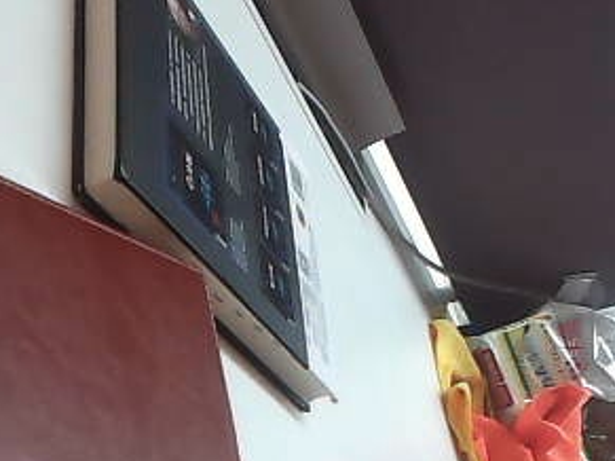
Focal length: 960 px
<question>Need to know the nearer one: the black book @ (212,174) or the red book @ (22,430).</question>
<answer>The red book</answer>
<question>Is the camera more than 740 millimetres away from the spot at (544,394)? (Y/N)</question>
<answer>Y</answer>
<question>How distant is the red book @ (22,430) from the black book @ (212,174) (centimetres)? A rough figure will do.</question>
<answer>Around 23 centimetres</answer>
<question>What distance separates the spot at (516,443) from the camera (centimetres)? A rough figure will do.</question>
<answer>Around 106 centimetres</answer>
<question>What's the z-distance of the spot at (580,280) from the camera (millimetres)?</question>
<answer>Around 1208 millimetres</answer>
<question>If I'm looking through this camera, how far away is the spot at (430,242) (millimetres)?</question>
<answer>Around 1141 millimetres</answer>
